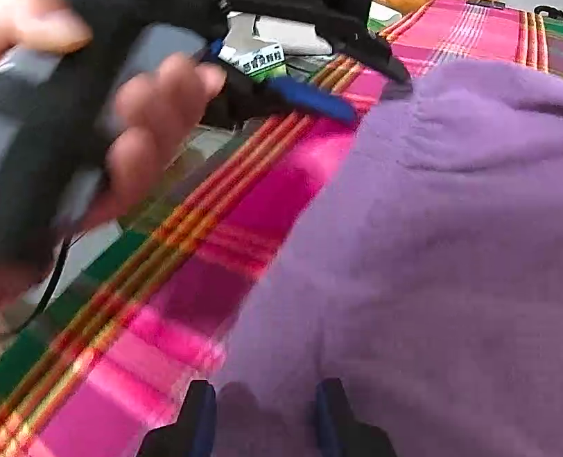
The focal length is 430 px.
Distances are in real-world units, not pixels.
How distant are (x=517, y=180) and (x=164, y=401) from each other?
19.8cm

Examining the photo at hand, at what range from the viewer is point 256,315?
163mm

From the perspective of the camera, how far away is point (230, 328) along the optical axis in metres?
0.171

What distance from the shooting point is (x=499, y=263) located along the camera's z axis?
6.55 inches

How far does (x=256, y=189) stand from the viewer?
9.12 inches

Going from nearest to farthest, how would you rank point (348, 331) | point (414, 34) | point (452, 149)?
point (348, 331) < point (452, 149) < point (414, 34)

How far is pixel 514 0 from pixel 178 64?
4.791 ft

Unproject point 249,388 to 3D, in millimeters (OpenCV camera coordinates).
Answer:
(-11, 57, 143)

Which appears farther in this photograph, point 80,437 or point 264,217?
point 264,217

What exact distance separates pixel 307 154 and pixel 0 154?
0.183 metres

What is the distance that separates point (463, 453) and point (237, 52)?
0.546 meters

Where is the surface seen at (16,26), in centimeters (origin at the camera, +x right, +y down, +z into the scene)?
(-7.8, -6.4, 10.0)

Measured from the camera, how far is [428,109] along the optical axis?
0.735ft

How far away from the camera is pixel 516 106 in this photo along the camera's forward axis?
222mm

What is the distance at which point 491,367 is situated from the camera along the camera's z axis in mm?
136

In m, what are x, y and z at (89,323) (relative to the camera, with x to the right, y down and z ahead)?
(-0.093, 0.044, 0.186)

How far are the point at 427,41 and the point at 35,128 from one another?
38.2cm

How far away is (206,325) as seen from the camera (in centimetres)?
17.5

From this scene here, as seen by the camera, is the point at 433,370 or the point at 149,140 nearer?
the point at 149,140

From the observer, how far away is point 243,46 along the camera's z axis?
55.6cm

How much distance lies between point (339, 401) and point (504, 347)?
7.7cm

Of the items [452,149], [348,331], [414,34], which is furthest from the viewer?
[414,34]

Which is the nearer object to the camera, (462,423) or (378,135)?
(462,423)
